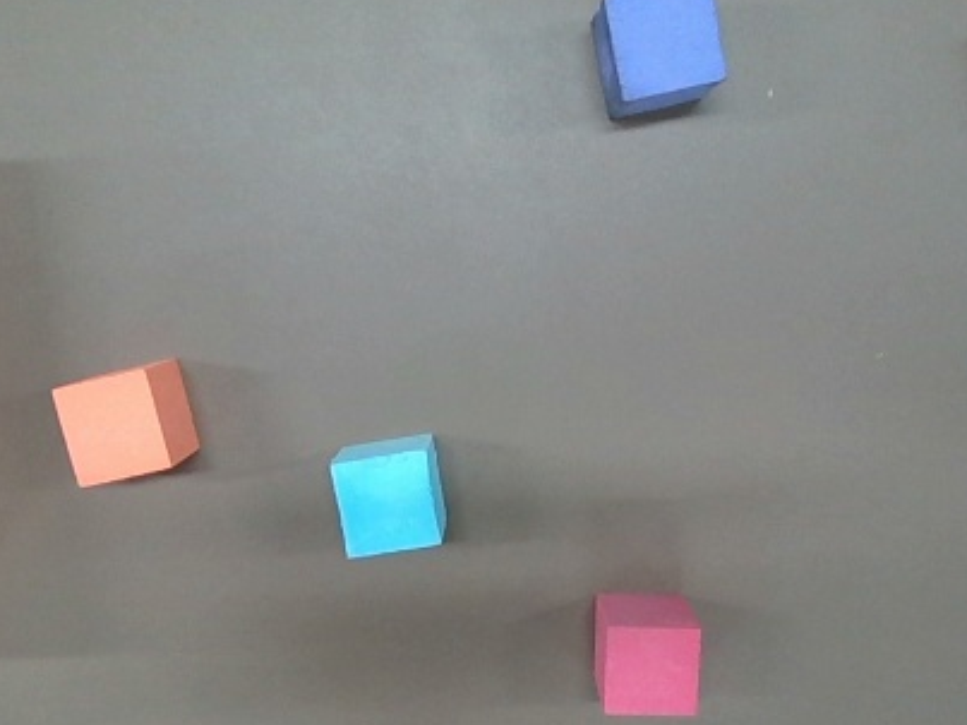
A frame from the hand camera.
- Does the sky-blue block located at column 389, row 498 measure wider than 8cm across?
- no
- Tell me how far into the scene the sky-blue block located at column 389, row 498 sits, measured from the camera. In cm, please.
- 55.4cm
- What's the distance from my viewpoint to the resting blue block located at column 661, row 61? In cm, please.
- 51.0cm
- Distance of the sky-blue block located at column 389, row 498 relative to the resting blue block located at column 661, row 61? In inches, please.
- 11.4in
